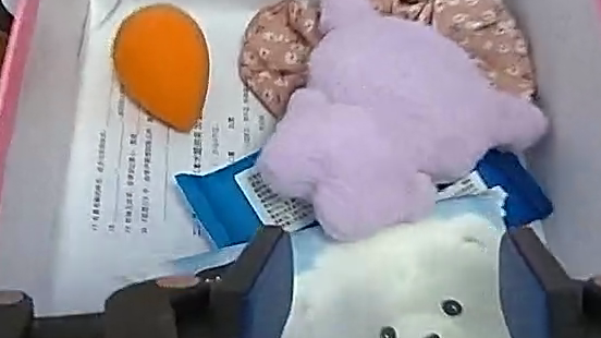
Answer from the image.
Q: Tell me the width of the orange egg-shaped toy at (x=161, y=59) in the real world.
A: 4.4 centimetres or so.
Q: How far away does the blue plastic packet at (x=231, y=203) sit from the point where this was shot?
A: Roughly 28.9 centimetres from the viewpoint.
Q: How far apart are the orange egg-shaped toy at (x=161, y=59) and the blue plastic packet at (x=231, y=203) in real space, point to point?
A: Best guess: 6.8 centimetres.
